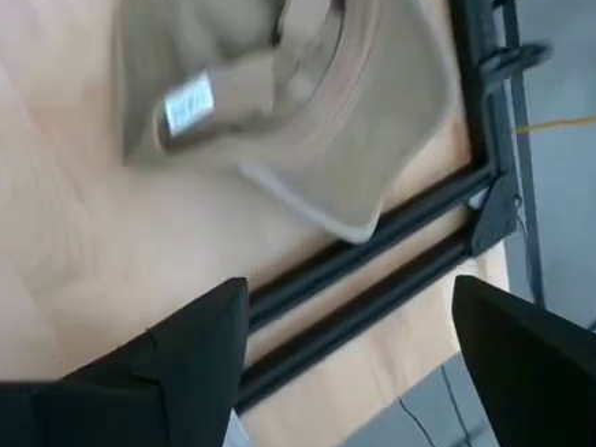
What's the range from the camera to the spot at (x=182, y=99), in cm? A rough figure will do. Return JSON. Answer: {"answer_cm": 23}
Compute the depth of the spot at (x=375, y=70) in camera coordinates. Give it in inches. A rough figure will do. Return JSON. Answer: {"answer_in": 12}
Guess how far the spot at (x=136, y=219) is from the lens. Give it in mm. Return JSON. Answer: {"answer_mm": 268}
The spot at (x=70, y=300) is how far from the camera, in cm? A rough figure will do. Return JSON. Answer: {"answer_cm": 26}
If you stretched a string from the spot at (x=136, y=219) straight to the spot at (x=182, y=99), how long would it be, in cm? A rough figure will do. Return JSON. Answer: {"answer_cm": 8}
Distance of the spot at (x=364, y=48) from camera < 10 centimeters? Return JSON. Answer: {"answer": false}
